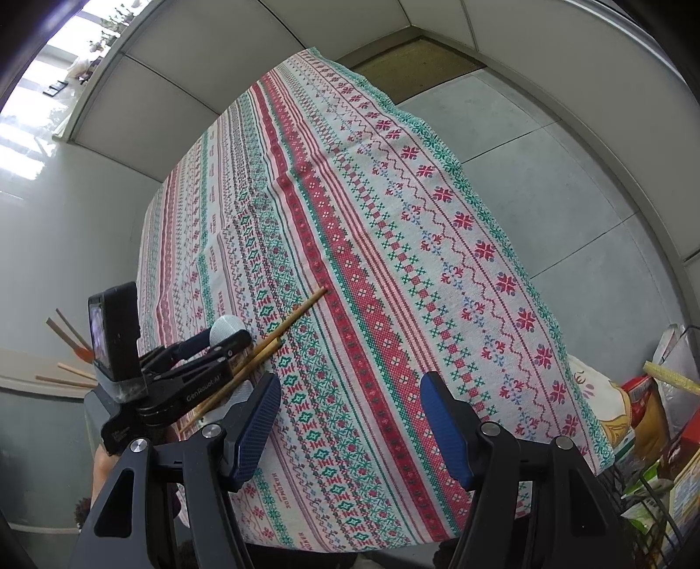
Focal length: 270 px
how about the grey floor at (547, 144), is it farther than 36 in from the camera No.
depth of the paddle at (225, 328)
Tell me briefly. Roughly 10.5 in.
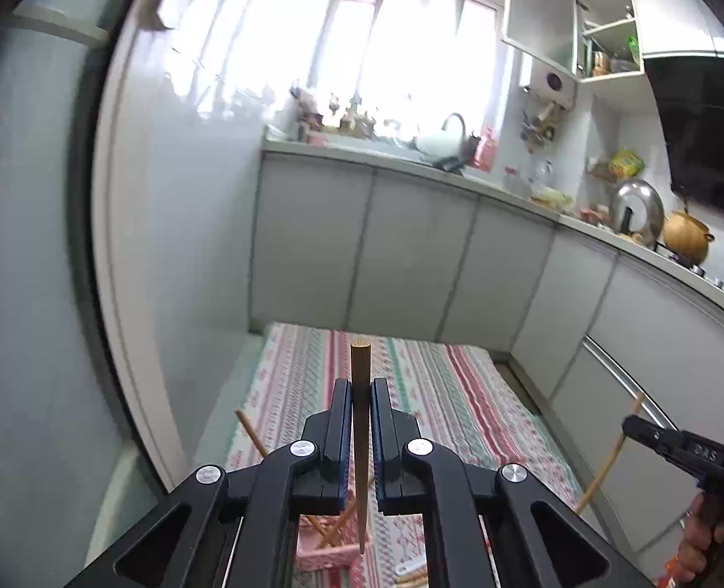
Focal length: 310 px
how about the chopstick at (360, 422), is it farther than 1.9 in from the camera Yes.
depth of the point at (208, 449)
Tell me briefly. Roughly 26.9 in.
